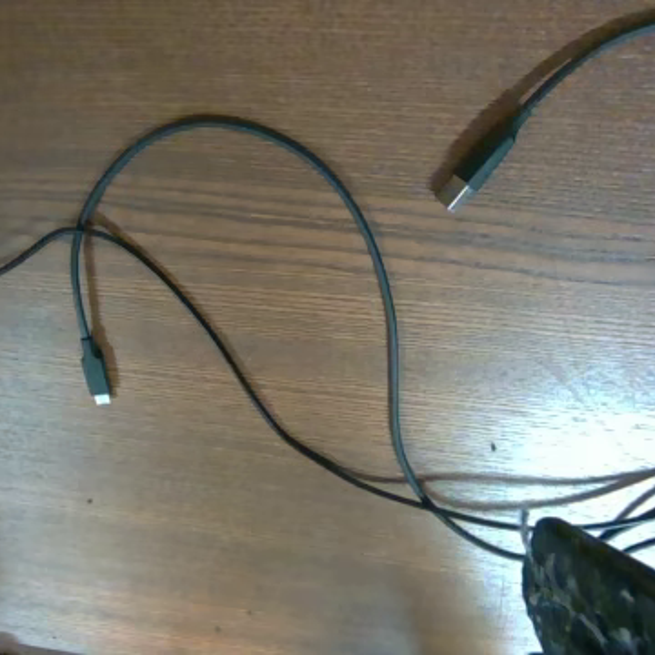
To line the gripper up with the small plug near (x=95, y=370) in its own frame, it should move 0.084 m left and 0.086 m down.
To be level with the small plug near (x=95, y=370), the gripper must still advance 0.214 m.
